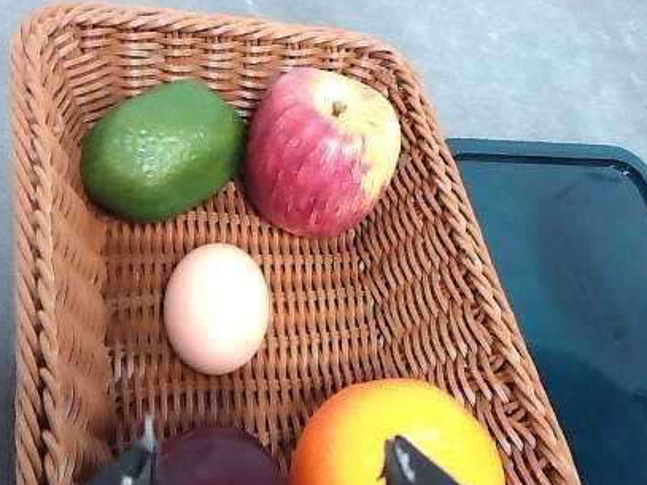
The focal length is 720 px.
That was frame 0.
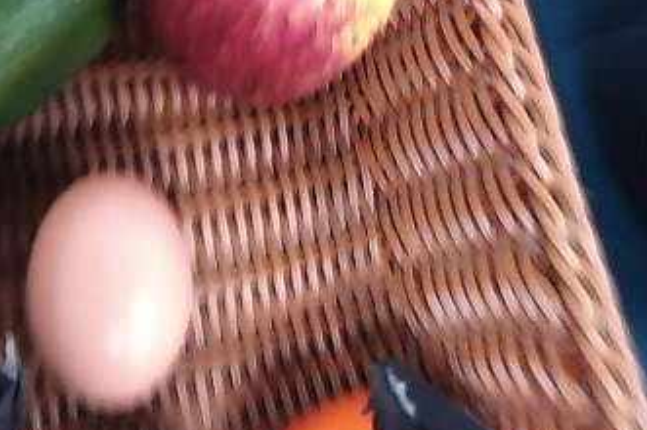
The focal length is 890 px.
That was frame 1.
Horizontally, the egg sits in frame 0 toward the left.
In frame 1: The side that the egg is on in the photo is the left.
